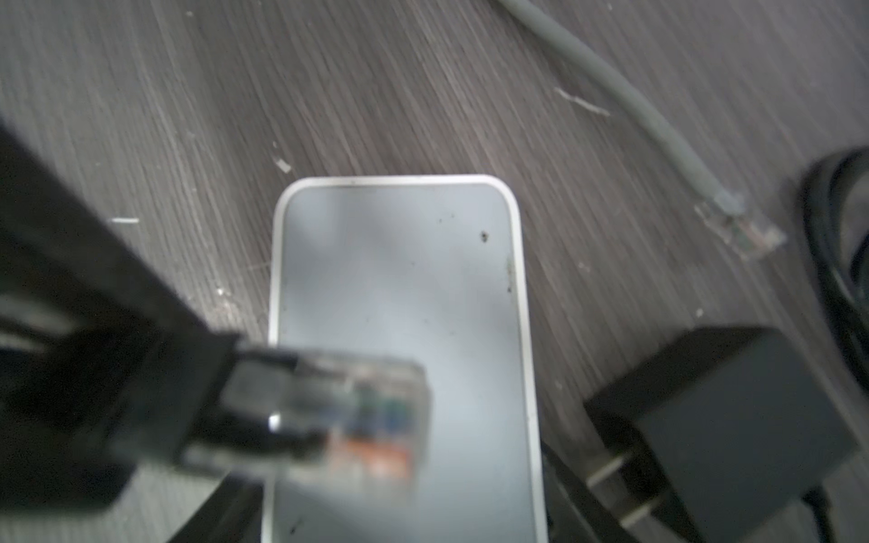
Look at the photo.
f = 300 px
(1) Is the black power adapter less than 2 inches from the gripper's fingertips? True or false?
Solution: False.
